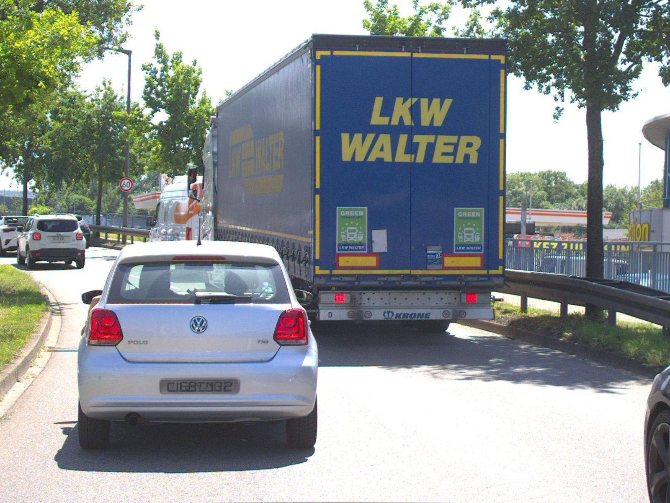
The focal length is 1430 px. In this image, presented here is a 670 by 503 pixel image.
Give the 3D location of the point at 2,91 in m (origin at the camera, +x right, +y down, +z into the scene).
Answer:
(-4.38, -2.09, 18.82)

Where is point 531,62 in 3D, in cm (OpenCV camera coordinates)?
(291, -278, 2127)

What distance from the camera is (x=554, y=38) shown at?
22.7 meters

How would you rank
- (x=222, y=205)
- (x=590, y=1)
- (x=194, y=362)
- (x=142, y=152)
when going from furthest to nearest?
(x=142, y=152), (x=222, y=205), (x=590, y=1), (x=194, y=362)

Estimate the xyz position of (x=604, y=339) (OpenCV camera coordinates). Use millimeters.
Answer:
(3246, 1051, 17335)

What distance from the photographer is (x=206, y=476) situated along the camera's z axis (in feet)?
29.4

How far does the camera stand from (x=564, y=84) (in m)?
21.9

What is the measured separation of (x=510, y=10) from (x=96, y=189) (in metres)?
49.4

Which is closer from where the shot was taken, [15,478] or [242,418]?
[15,478]

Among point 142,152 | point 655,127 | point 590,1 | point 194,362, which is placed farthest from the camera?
point 142,152

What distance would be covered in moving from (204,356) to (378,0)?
2417 cm

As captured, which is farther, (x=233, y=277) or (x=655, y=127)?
(x=655, y=127)

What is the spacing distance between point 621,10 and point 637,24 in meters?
0.41

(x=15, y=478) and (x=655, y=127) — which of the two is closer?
(x=15, y=478)

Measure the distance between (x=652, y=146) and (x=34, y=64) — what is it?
1729 inches

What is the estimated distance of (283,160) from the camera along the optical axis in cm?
2234

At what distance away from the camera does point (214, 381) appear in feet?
30.7

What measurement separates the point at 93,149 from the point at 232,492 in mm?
71184

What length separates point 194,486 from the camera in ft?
28.9

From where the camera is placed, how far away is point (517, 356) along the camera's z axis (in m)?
17.5

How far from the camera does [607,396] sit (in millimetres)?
13632

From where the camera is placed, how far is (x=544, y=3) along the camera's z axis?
2063 centimetres

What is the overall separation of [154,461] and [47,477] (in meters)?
0.83
